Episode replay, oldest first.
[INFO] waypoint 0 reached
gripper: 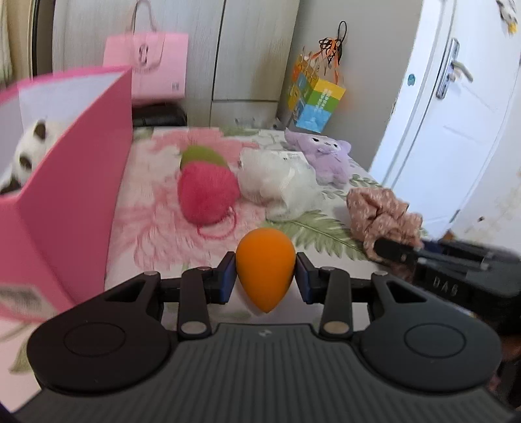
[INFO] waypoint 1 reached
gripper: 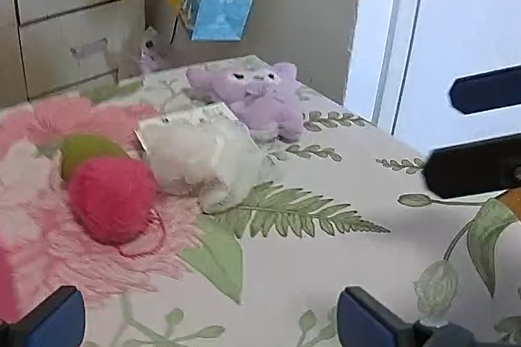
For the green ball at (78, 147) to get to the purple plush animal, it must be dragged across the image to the right.
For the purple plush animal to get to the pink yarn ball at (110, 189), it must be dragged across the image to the left.
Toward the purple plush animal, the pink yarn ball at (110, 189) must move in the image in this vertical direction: up.
